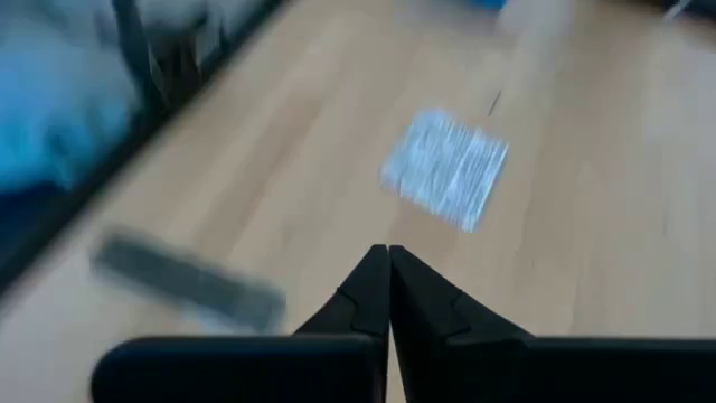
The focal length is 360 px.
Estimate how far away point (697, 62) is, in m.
0.417
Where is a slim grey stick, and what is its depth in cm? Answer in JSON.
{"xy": [191, 279], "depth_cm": 23.2}
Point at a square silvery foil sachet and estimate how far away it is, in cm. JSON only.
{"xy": [444, 168], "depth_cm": 29.8}
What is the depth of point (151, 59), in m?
0.251
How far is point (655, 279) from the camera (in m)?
0.273
